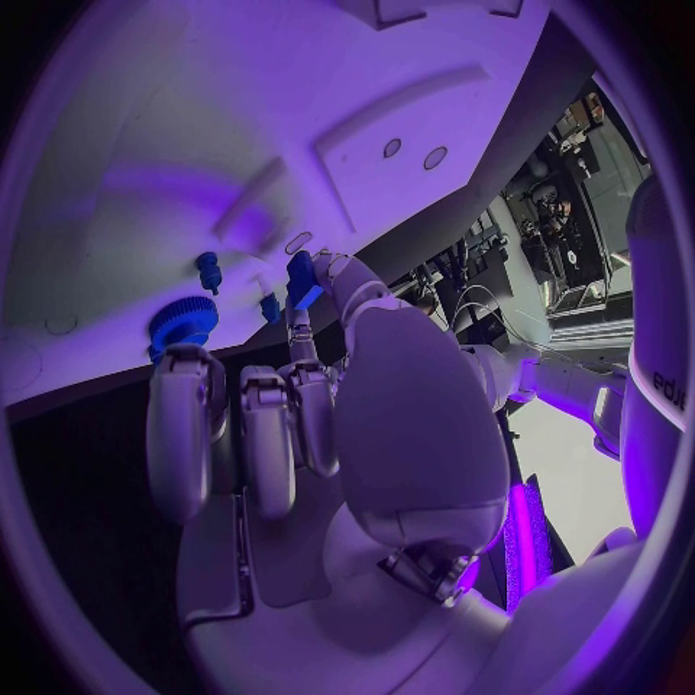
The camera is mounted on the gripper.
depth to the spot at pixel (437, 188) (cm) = 17
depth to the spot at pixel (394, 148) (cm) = 9
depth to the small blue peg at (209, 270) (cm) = 10
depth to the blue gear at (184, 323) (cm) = 12
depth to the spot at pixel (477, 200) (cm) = 27
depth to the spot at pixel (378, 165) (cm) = 10
